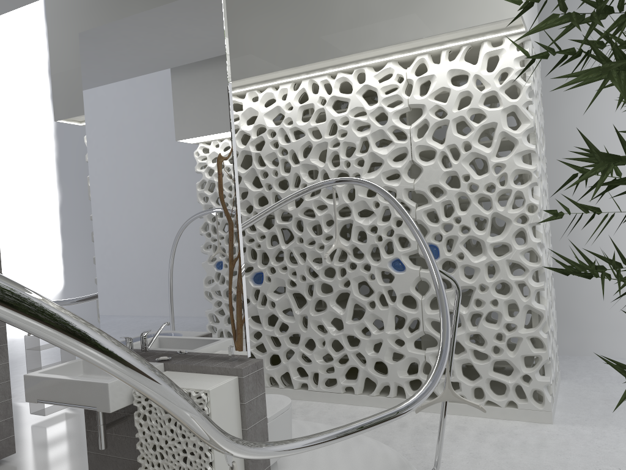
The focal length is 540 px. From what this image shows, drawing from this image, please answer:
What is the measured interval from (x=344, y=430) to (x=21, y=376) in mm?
6347

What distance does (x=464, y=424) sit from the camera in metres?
4.44

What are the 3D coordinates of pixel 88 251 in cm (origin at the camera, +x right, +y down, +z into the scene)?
(-410, 31, 988)

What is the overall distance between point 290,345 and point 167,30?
3.31 m

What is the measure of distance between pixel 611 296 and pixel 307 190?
3.90m

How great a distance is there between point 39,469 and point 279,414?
1.86 m

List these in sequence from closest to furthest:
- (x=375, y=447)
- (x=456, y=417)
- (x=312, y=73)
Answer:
(x=375, y=447) → (x=456, y=417) → (x=312, y=73)

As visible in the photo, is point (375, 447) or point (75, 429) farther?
point (75, 429)

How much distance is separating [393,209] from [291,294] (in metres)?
1.36

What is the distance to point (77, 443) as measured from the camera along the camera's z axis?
420 cm

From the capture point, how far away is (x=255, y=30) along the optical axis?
494 centimetres

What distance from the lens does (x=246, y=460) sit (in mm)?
2777

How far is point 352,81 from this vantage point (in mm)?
4960

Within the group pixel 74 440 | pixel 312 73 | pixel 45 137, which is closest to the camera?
pixel 74 440

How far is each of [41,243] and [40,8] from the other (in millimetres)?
4416

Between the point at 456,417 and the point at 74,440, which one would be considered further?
the point at 456,417

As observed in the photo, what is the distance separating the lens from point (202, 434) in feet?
4.74

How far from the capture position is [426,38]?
4.41 m

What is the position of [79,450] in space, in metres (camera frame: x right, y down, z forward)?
(-1.75, 1.61, 4.06)

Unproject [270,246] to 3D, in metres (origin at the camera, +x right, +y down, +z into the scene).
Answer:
(-0.43, 0.11, 5.48)

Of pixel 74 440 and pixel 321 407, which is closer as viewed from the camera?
pixel 74 440

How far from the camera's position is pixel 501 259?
14.6 feet

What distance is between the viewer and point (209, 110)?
2.94 meters
